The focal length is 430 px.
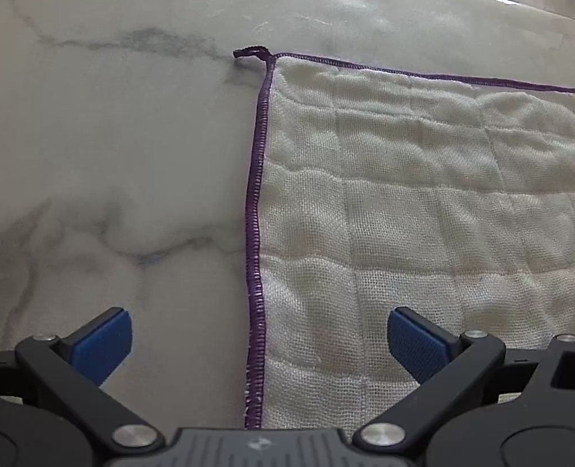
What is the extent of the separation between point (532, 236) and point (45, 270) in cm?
25.2

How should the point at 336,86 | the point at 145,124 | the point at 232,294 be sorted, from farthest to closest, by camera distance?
the point at 336,86 → the point at 145,124 → the point at 232,294

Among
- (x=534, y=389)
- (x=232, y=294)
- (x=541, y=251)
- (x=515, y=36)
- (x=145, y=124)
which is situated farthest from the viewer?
(x=515, y=36)

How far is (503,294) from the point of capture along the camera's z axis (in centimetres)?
18.6

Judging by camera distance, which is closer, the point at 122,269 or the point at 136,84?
the point at 122,269

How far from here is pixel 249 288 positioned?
17.6cm

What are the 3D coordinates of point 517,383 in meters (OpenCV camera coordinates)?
(0.056, 0.036, 0.086)

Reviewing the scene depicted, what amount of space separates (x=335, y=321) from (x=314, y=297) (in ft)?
0.046

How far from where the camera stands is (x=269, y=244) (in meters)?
0.193

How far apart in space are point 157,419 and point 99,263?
3.03 inches

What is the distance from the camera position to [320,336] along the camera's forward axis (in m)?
0.172

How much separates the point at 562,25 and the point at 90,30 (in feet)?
1.523

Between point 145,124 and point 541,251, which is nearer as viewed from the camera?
point 541,251

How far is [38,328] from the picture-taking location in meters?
0.162

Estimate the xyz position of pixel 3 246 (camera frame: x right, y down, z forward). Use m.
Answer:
(-0.144, 0.009, 0.180)

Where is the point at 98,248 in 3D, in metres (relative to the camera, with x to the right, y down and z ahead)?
(-0.089, 0.008, 0.185)

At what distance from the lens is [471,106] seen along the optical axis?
10.00 inches

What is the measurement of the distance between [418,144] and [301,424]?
0.164 meters

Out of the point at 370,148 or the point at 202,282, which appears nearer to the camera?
the point at 202,282

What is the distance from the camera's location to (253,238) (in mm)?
188

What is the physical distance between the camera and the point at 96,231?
0.189 metres

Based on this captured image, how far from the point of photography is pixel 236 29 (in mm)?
281

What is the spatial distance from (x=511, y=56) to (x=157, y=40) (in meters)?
0.283
